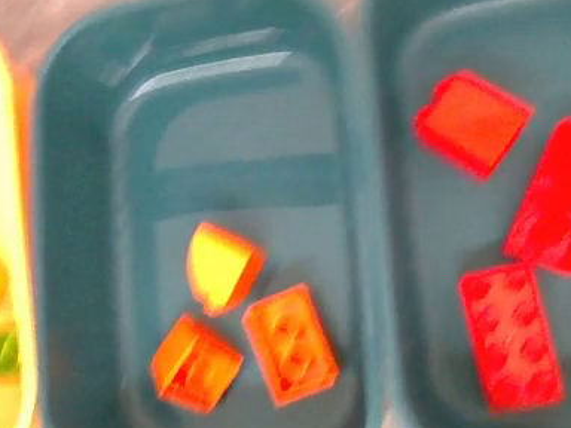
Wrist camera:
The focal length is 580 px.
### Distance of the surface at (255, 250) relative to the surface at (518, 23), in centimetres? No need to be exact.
My estimate is 18 centimetres.

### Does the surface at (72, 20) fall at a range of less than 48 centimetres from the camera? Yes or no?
Yes

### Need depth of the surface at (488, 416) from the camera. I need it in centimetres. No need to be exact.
About 28 centimetres.

